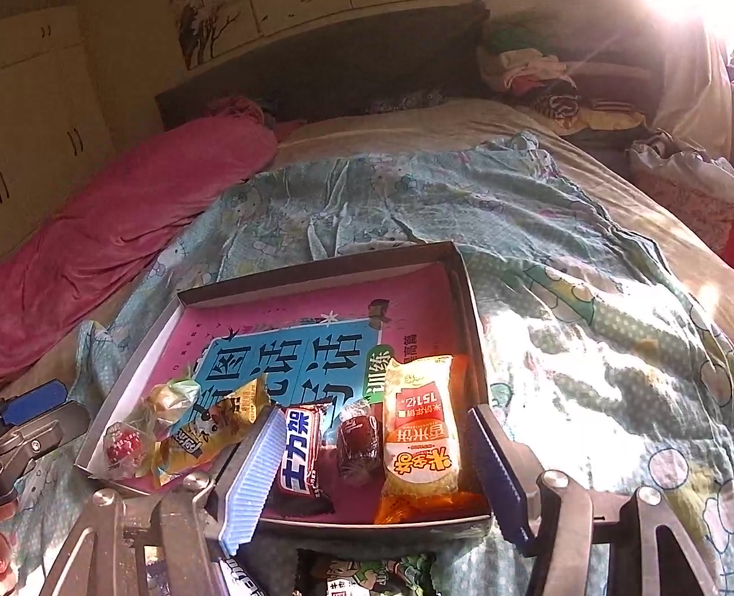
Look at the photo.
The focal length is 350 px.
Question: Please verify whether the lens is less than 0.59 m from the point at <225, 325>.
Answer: yes

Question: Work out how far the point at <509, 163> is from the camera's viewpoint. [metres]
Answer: about 0.52 m

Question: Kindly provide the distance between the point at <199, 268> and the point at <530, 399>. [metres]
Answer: about 0.46 m

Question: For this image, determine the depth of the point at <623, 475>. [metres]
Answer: about 0.13 m

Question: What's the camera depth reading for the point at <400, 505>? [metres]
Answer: about 0.14 m

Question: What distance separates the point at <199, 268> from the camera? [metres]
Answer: about 0.46 m

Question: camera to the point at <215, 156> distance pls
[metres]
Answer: about 0.82 m

